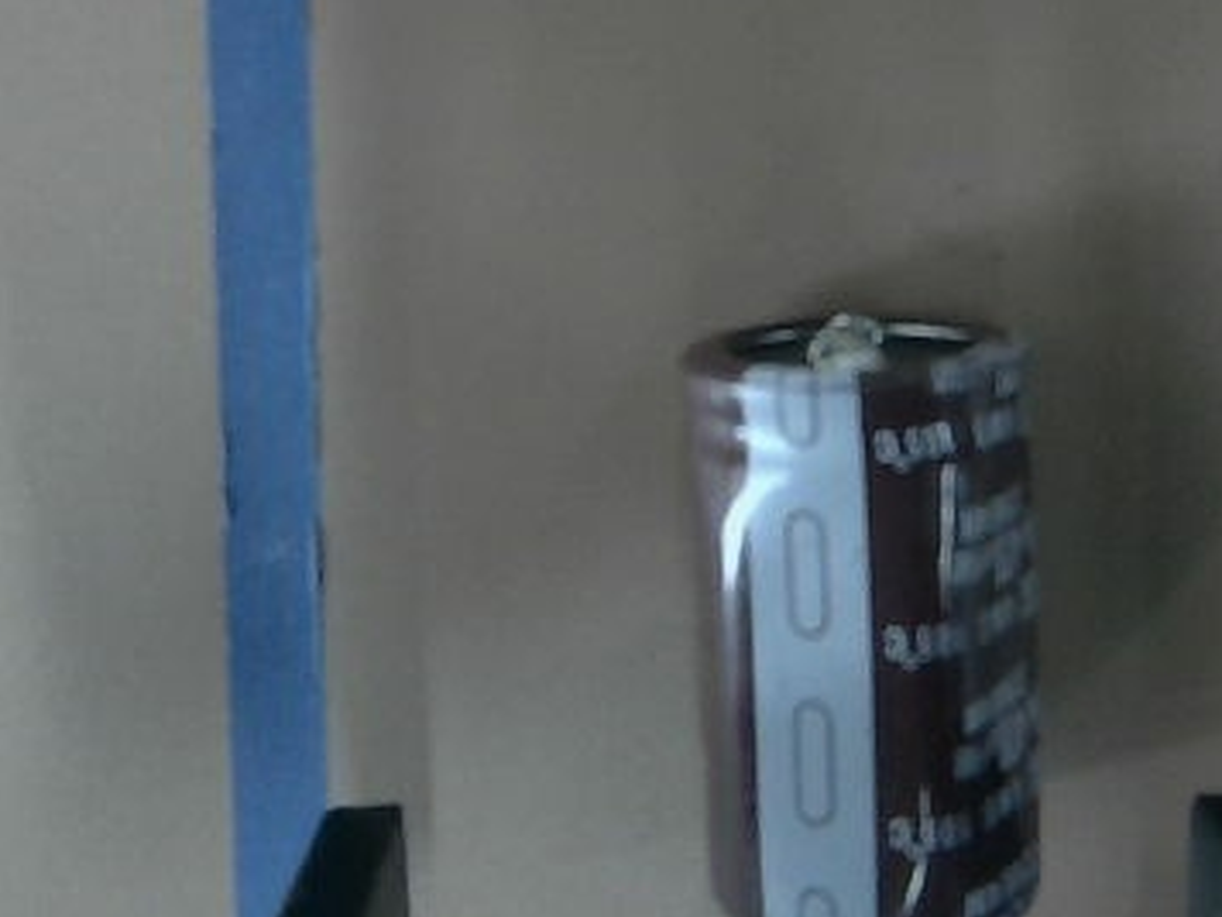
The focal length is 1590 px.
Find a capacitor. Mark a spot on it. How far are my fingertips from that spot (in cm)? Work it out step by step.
Where the fingertips would meet: pixel (787, 864), depth ≈ 16.0 cm
Capacitor: pixel (883, 654), depth ≈ 12.8 cm
Ahead = object depth − fingertip depth = 12.8 − 16.0 = -3.2 cm
Right of the fingertips ≈ 0.5 cm
Down from the fingertips ≈ -2.9 cm
Total distance = √(ahead² + right² + down²) = √((-3.2)² + 0.5² + (-2.9)²) = 4.3 cm
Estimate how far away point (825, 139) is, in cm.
15.2
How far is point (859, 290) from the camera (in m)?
0.154
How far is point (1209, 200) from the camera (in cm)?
15.2
